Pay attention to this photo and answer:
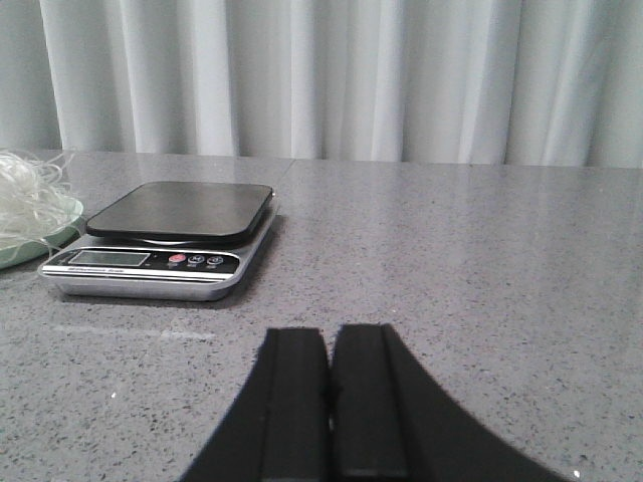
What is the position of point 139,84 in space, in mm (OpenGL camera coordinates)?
(-283, 229, -788)

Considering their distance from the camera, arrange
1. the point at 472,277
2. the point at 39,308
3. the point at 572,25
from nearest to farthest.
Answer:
the point at 39,308, the point at 472,277, the point at 572,25

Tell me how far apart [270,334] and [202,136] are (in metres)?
0.75

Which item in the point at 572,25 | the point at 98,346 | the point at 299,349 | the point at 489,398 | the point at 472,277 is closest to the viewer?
the point at 299,349

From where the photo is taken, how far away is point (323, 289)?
1.230ft

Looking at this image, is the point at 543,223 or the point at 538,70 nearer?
the point at 543,223

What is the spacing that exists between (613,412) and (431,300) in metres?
0.13

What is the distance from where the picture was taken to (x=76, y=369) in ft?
0.93

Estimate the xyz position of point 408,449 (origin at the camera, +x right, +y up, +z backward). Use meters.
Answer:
(0.014, -0.033, -0.075)

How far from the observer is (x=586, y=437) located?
0.780ft

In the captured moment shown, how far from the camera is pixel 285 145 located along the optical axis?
2.672 ft

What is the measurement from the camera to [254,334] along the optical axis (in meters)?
0.32

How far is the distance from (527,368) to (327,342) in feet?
0.39

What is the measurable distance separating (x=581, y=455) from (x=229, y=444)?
215 millimetres

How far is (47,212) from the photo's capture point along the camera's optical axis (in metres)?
0.43

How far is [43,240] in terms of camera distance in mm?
407

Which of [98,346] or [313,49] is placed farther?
[313,49]

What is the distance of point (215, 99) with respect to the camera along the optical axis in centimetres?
78.6

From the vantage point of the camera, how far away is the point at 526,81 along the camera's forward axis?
738 mm

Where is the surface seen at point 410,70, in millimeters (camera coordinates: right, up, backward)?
(139, 240, -753)

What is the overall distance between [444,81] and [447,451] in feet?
2.44

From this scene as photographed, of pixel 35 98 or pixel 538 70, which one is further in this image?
pixel 35 98

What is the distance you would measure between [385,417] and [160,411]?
0.20m
